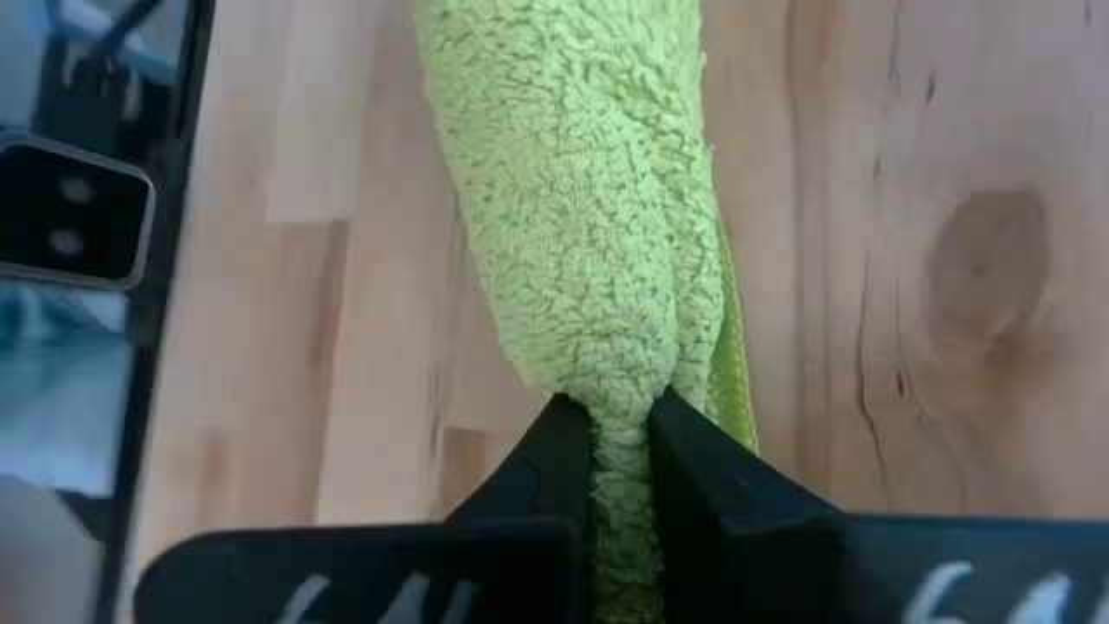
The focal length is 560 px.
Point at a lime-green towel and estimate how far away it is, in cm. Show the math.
Position in the image: (581, 191)
Opposite edges: (495, 317), (735, 285)
Size in pixels = √((735 − 495)² + (317 − 285)²) = 242 px
Physical size ≈ 4.4 cm
Distance = focal length × physical size / size in pixels = 560 × 4.4 / 242 = 10.2 cm
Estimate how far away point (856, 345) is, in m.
0.094
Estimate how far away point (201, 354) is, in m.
0.173
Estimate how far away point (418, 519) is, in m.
0.130
